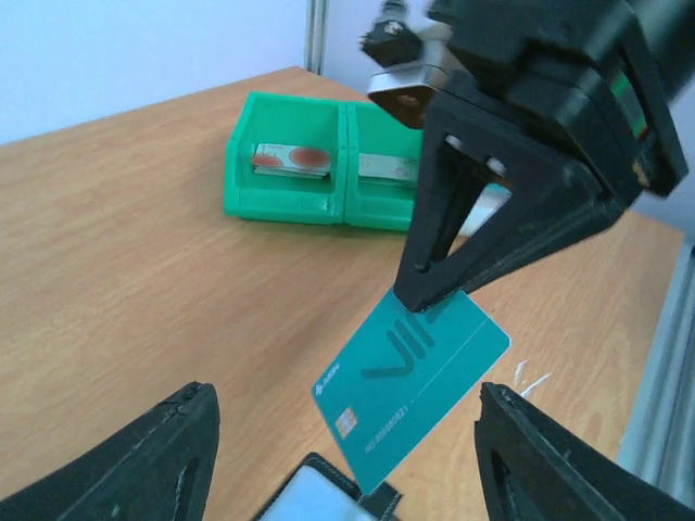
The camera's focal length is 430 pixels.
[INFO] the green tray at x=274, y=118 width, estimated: 11.8 cm
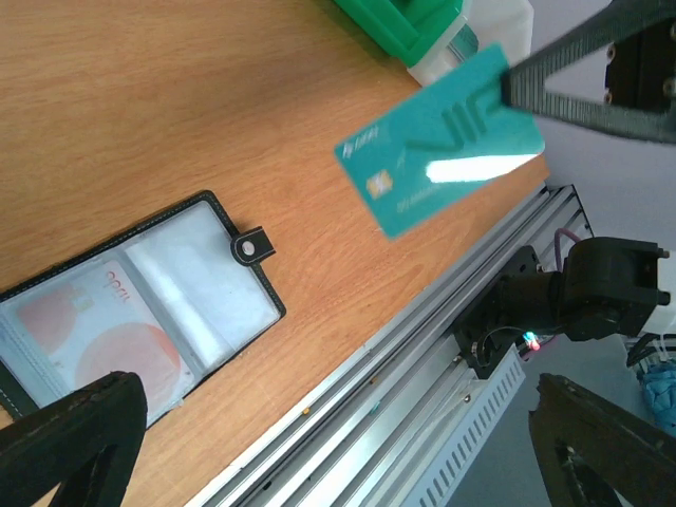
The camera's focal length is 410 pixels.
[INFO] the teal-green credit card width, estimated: 5.2 cm
